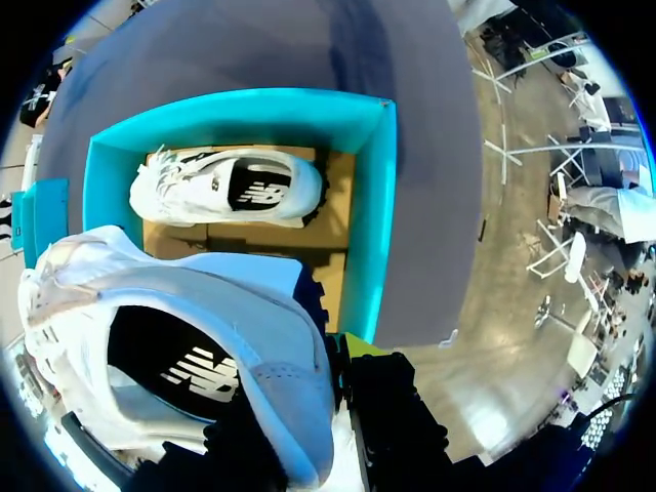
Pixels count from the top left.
Operator: Less than 10 cm between the lens and point (x=335, y=203)? True or false?
Robot: False.
Operator: Answer this for the image: point (x=384, y=139) closer to the camera than point (x=503, y=222)? True or false?
Robot: True.
Operator: What's the depth to point (x=484, y=310) in centimeters?
Robot: 127.1
Operator: How far is it from point (x=335, y=203) over to point (x=503, y=222) in centimeters?
Robot: 148.7
Operator: Which object lies further away from the lens, point (x=370, y=76) or point (x=189, y=196)?
Robot: point (x=370, y=76)
